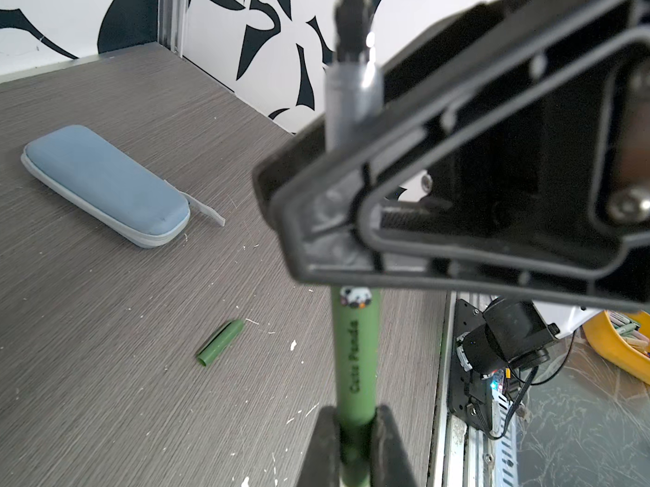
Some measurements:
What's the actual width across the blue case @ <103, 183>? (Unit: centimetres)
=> 8.0 centimetres
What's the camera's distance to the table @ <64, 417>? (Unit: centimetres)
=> 25.8 centimetres
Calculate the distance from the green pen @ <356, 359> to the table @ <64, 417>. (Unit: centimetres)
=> 31.9 centimetres
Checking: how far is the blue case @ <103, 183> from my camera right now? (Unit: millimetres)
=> 349 millimetres
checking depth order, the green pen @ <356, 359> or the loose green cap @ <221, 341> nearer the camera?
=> the green pen
